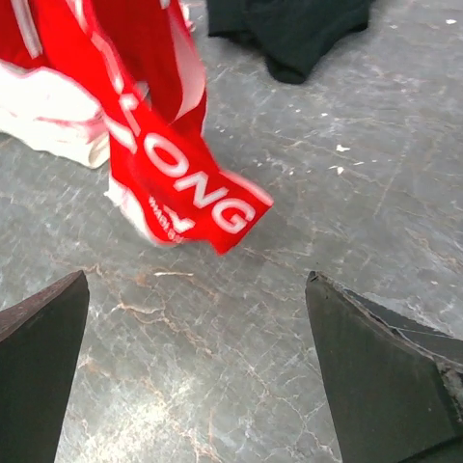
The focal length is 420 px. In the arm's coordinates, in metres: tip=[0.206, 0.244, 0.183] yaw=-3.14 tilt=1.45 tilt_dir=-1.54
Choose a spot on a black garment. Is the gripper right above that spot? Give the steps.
Black garment: at (291, 28)
Where the gripper would land: (247, 385)
Error right in the picture ≈ 0.070 m
Error up in the picture ≈ 0.340 m
Picture right, in the arm's axes = (cos(yaw), sin(yaw)) = (cos(-3.14), sin(-3.14)) = (-1.000, -0.002)
Picture up, in the arm's axes = (-sin(yaw), cos(yaw)) = (0.002, -1.000)
Move = error right × picture right + error up × picture up = 0.070 × (-1.000, -0.002) + 0.340 × (0.002, -1.000) = (-0.069, -0.340) m
Goal = tip + move = (0.206, 0.244) + (-0.069, -0.340) = (0.137, -0.096) m
Length of the move = √((-0.069)² + (-0.340)²) = 0.347 m
Lined up (within 0.02 m)? 0.347 ≥ 0.02, so no
